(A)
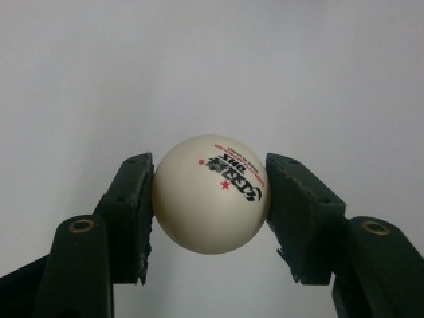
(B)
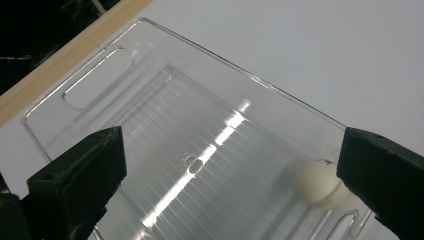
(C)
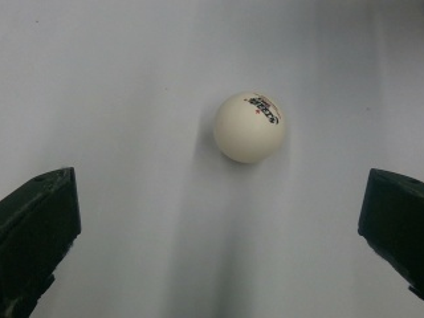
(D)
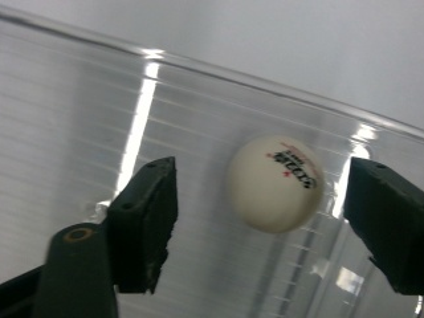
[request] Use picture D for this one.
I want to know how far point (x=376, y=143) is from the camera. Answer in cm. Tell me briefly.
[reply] Estimated at 13.9 cm.
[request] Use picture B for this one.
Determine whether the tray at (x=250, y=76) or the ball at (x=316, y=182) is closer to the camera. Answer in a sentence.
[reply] The closer one is the ball.
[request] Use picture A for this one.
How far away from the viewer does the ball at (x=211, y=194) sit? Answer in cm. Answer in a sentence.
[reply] It's roughly 7.2 cm from the lens.
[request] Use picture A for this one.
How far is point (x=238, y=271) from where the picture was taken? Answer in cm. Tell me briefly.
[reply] 24.1 cm from the camera.
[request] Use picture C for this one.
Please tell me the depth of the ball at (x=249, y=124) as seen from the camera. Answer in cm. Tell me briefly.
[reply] 14.9 cm from the camera.
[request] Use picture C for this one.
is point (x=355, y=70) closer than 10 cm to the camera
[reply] Nope
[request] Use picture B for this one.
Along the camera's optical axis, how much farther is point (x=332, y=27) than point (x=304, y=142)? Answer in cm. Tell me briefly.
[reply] 5.7 cm behind.
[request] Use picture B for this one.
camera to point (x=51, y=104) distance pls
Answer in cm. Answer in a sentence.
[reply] It's about 32.2 cm away.
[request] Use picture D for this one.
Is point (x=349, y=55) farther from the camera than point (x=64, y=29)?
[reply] Nope
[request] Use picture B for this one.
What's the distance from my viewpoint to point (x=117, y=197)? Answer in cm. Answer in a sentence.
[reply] That's 23.7 cm.
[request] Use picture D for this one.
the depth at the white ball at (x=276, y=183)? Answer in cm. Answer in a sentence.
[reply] The camera is 11.7 cm from the white ball at (x=276, y=183).
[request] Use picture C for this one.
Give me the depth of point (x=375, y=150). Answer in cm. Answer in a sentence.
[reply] Its depth is about 18.8 cm.
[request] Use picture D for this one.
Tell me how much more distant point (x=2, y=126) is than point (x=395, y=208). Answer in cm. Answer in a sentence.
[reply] I'd say 9.7 cm.
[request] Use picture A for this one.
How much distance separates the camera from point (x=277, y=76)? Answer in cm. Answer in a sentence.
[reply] The camera is 28.6 cm from point (x=277, y=76).
